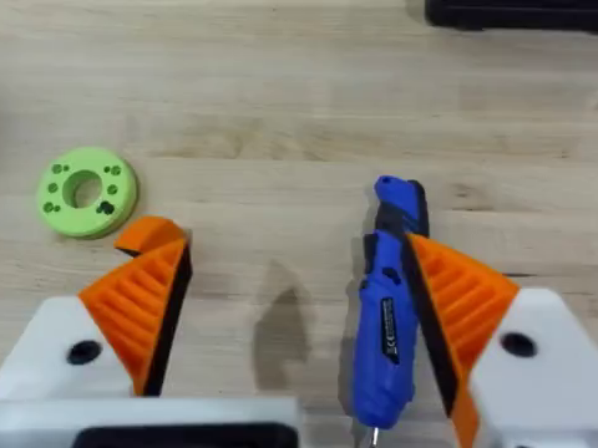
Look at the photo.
Quick one: pixel (14, 24) or pixel (244, 280), which is farther out from the camera? pixel (14, 24)
the depth at pixel (329, 113) (cm)? Number only. 45.3
If you stretched a string from pixel (520, 245) straight to pixel (486, 71), how long would it be (cm)? Number only. 18.0
Checking: how far is pixel (244, 280) from pixel (305, 239) (cm)? Number only. 6.7
Distance of pixel (329, 113) relative to pixel (14, 24) (cm)? Number only. 36.8
From where this photo was taken, how far away is pixel (486, 71) (cm)? Number only. 46.0
Taking 98 cm as the threshold, is pixel (520, 245) beyond it from the camera? no
